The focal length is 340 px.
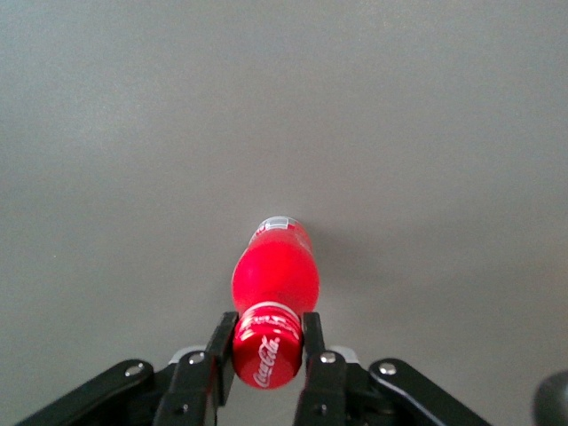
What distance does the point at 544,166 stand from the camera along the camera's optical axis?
30.4cm

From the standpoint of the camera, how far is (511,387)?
1.098ft

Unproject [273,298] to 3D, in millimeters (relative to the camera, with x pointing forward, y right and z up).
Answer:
(148, -6, -37)

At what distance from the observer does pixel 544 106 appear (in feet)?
0.969

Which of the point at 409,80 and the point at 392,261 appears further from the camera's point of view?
the point at 392,261

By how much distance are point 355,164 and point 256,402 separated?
0.243 m

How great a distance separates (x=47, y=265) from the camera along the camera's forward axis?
0.309 m

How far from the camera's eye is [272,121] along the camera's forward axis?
0.292 meters

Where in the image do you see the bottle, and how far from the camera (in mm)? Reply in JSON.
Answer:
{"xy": [276, 275], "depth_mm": 167}

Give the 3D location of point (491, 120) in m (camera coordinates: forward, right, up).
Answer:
(0.297, 0.178, 0.082)

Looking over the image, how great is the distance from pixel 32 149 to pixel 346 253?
290 millimetres

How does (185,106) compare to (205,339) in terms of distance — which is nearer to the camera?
(185,106)

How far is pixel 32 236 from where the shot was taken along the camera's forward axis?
30.5cm

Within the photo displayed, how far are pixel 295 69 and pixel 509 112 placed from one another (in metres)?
0.191

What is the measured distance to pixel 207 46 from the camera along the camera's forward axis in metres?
0.281

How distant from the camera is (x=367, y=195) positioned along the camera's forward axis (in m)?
0.304

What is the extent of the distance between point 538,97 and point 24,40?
436 millimetres

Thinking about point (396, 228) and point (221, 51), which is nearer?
point (221, 51)
